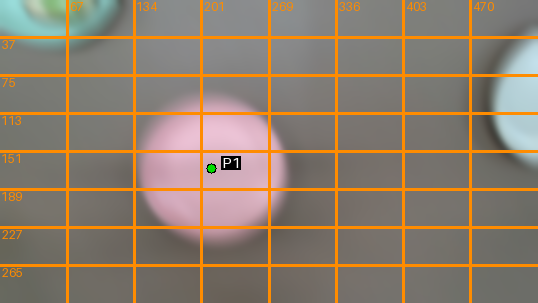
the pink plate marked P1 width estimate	198 mm
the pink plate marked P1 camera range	566 mm
